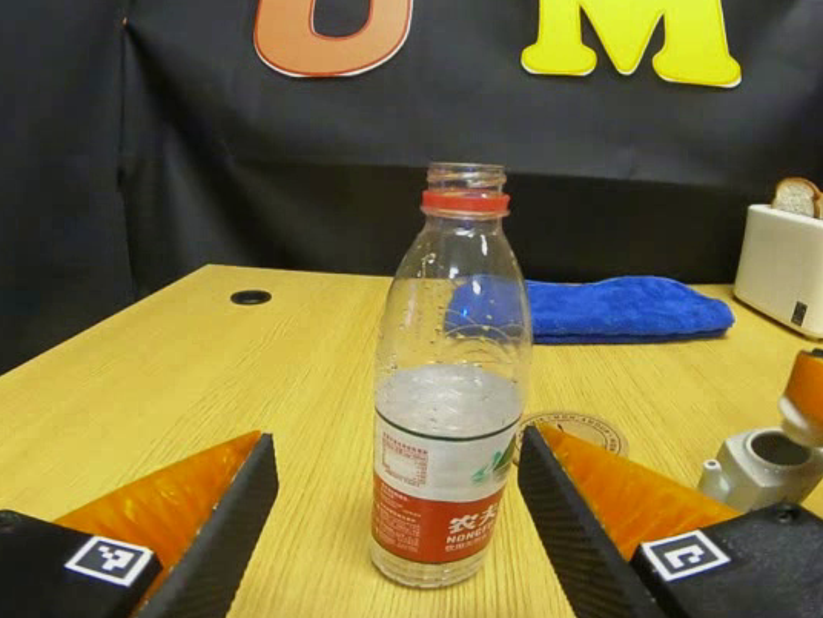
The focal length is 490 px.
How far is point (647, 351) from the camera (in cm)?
44.1
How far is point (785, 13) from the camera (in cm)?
52.0
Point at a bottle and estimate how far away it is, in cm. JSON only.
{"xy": [452, 349], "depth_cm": 14.8}
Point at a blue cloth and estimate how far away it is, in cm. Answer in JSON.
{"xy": [636, 308], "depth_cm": 49.0}
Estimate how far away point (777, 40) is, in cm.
53.6
